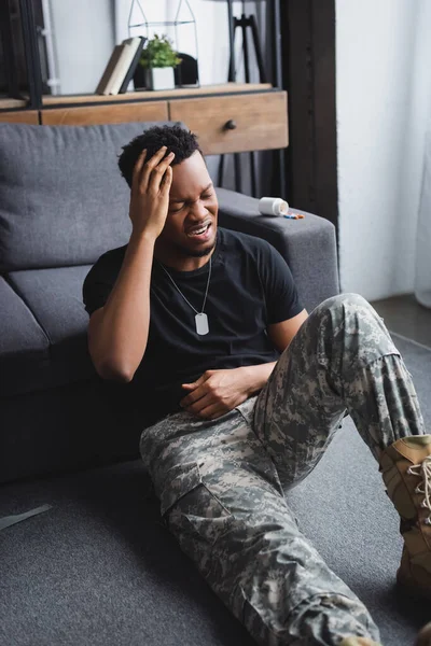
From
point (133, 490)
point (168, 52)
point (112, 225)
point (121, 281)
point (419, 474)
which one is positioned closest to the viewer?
point (419, 474)

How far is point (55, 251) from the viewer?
242 cm

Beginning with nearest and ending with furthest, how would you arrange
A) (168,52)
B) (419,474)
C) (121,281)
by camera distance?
(419,474) → (121,281) → (168,52)

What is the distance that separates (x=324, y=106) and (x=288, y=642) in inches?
92.6

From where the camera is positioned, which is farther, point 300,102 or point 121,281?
point 300,102

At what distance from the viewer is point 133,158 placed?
5.88ft

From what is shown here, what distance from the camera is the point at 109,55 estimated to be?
329 centimetres

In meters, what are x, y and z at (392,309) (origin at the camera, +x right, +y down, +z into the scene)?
(0.70, -0.05, 3.28)

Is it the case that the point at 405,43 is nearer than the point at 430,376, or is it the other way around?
the point at 430,376

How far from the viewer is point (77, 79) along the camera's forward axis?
323cm

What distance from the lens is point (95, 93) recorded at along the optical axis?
121 inches

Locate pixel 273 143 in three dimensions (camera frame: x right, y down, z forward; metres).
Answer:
(0.23, -0.70, 3.23)

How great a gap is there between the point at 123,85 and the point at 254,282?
4.72 ft

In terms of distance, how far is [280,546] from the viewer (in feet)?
4.55

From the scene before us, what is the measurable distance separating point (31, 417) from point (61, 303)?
0.32m

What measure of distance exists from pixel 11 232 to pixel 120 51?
976 mm

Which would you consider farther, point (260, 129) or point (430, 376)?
point (260, 129)

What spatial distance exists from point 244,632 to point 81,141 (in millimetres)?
1591

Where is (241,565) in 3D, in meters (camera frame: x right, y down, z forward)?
(0.05, 0.42, 1.42)

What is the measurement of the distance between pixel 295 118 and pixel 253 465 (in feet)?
6.86

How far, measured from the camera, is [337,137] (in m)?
3.16

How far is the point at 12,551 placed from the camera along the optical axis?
5.82 feet

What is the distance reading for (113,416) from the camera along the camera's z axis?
208 cm
